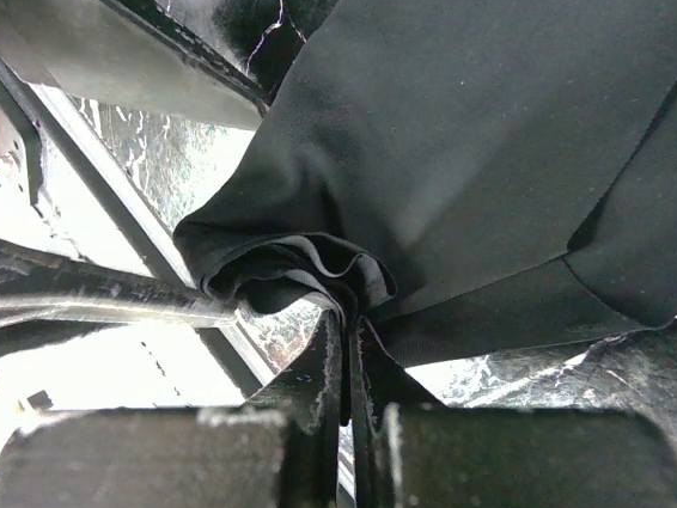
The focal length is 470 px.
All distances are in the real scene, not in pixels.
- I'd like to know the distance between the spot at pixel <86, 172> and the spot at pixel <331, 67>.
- 20 centimeters.
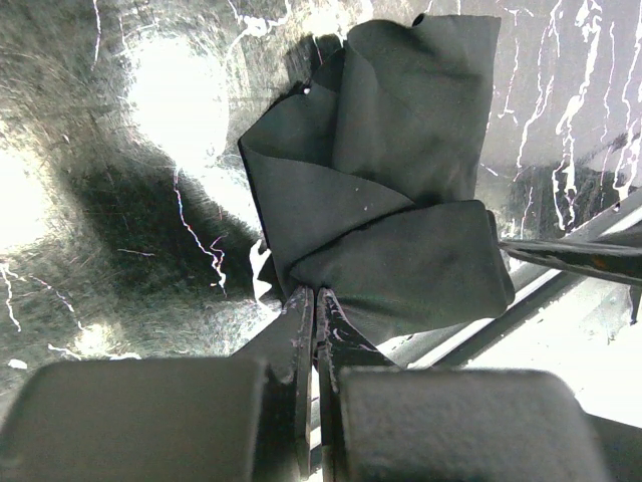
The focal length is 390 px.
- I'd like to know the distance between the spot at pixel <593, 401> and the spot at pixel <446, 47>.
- 35 centimeters.
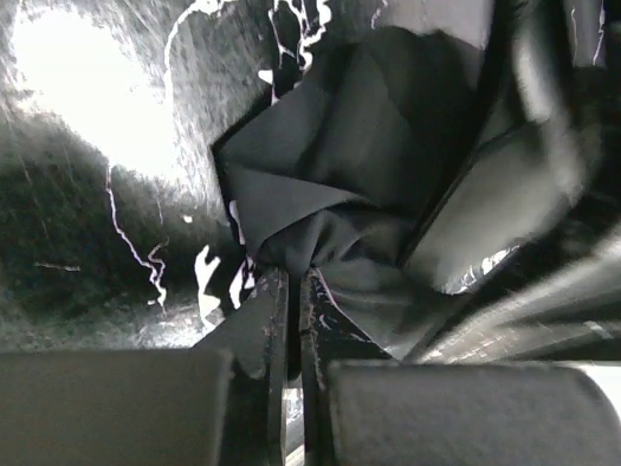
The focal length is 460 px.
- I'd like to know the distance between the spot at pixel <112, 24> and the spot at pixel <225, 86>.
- 3 centimeters.
